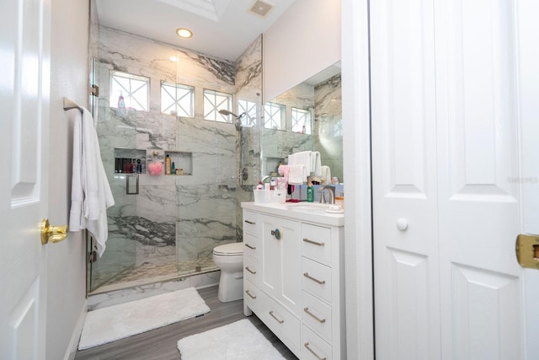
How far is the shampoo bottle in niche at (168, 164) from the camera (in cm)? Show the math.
Endpoints: (168, 154), (168, 174)
Real size ~ 26.2 cm
Apparent size = 174 - 154 = 20 px
Focal length ~ 240 px
Distance from the camera = focal length * real size / apparent size = 240 * 26.2 / 20 = 314.4 cm
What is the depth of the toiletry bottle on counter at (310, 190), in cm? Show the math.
Endpoints: (310, 179), (310, 202)
Real size ~ 20.4 cm
Apparent size = 202 - 179 = 23 px
Distance from the camera = focal length * real size / apparent size = 240 * 20.4 / 23 = 212.9 cm
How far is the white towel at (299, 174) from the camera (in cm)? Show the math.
Endpoints: (288, 174), (308, 174)
Real size ~ 18.2 cm
Apparent size = 308 - 288 = 20 px
Distance from the camera = focal length * real size / apparent size = 240 * 18.2 / 20 = 218.4 cm
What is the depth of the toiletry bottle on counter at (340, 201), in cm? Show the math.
Endpoints: (341, 192), (341, 209)
Real size ~ 12.5 cm
Apparent size = 209 - 192 = 17 px
Distance from the camera = focal length * real size / apparent size = 240 * 12.5 / 17 = 176.5 cm
